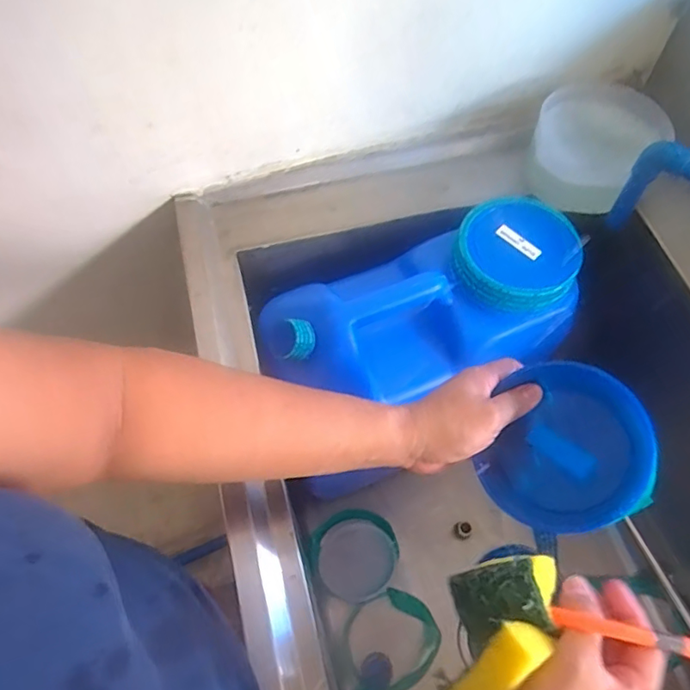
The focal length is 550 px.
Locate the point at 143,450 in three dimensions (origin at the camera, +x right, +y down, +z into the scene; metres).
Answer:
(-0.125, 0.065, 0.342)

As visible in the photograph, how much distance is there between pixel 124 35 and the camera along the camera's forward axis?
457 mm

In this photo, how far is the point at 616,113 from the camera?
2.071ft

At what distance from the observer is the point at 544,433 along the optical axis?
432mm

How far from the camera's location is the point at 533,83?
2.193ft

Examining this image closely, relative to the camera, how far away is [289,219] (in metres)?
0.627

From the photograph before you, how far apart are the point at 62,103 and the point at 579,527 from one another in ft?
1.765

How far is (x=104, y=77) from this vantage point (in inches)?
18.83

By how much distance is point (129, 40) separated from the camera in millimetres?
464

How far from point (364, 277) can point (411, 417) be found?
0.800 feet

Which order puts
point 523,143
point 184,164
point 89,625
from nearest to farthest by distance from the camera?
point 89,625, point 184,164, point 523,143

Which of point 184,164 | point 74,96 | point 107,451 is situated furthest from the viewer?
point 184,164

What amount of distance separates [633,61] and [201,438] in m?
0.678

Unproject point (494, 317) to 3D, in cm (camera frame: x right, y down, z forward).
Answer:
(14.8, -2.7, 54.5)

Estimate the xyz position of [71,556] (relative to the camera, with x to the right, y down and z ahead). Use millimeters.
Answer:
(-112, 87, 227)

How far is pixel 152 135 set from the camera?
1.792ft

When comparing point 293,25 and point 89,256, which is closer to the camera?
point 293,25

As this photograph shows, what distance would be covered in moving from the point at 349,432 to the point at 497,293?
0.763ft

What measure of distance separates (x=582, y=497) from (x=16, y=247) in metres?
0.592

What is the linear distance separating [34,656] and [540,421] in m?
0.364

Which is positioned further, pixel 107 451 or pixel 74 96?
pixel 74 96

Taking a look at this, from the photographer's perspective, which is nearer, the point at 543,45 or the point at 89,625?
the point at 89,625

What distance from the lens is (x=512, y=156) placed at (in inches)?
26.34
